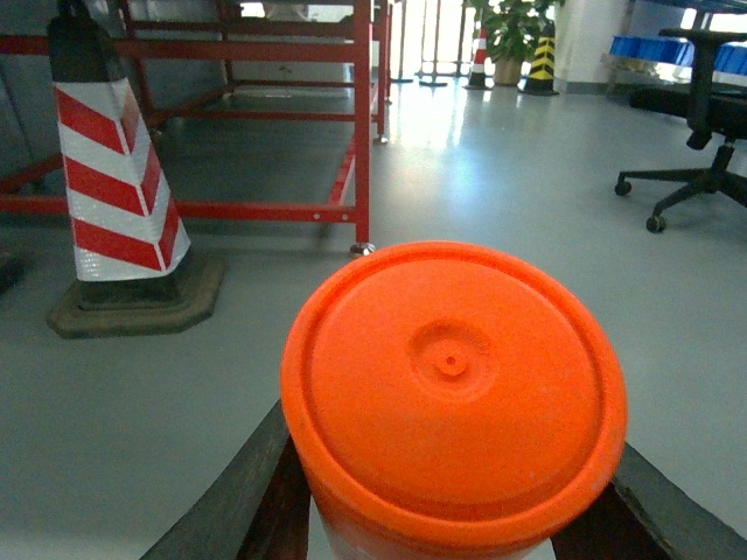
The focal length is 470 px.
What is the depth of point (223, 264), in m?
1.315
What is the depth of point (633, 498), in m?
0.066
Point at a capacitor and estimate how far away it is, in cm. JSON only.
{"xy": [454, 391], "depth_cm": 6.4}
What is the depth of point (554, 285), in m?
0.070
